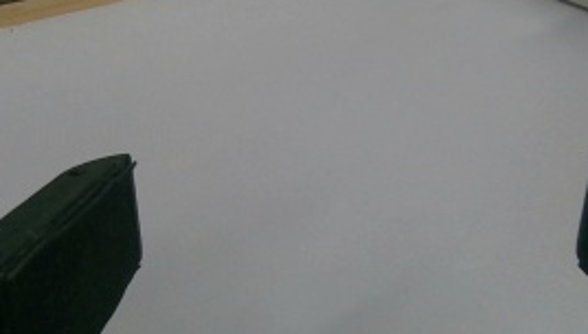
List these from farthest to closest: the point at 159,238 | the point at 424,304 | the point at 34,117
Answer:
the point at 34,117 > the point at 159,238 > the point at 424,304

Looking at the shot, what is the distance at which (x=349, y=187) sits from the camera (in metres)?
0.23

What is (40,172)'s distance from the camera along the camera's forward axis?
230mm

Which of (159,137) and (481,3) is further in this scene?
(481,3)

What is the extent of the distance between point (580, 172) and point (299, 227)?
0.15 meters

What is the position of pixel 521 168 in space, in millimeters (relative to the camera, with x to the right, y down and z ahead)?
(115, 0, 238)

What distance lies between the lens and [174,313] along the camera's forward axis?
0.579 ft

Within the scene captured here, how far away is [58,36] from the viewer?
1.089ft

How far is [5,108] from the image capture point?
0.876 ft

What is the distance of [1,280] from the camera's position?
58mm

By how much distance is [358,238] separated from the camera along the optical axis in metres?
0.20

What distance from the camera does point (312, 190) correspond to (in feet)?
0.74

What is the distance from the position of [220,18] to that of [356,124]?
0.519 feet

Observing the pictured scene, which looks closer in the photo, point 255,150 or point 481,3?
point 255,150

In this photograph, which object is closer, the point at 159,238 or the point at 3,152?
the point at 159,238

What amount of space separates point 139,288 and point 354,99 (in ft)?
0.52

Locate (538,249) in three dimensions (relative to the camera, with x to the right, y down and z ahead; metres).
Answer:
(0.104, 0.035, 0.200)

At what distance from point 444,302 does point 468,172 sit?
3.09 inches

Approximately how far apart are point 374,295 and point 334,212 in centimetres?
4.4

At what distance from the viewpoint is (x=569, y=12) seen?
1.254ft

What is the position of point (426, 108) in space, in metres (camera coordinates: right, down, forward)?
(0.078, -0.034, 0.275)

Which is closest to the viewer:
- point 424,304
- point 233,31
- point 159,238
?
point 424,304

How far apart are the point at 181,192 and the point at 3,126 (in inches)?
4.47
